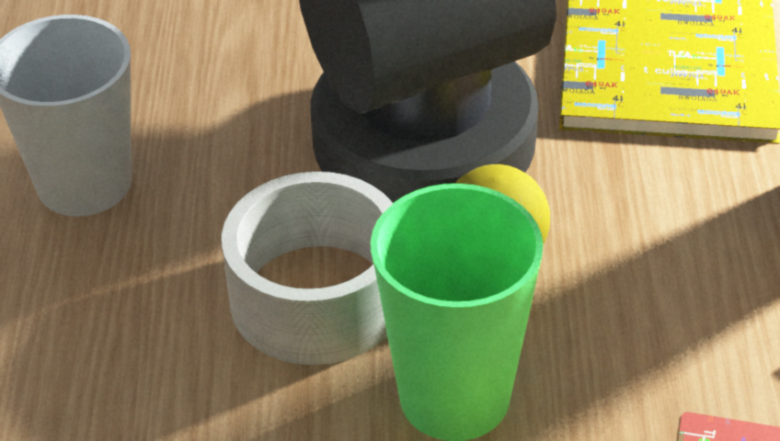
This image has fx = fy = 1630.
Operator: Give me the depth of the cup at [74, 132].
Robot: 84.6 cm
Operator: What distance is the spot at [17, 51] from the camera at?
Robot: 87.6 cm
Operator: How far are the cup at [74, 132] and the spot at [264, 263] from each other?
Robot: 12.1 cm
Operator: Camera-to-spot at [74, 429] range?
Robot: 79.4 cm
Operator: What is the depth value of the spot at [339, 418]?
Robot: 79.5 cm
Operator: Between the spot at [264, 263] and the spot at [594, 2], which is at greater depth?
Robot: the spot at [594, 2]
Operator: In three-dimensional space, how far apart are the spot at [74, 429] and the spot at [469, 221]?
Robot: 21.9 cm
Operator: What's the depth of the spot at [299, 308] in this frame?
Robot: 79.0 cm
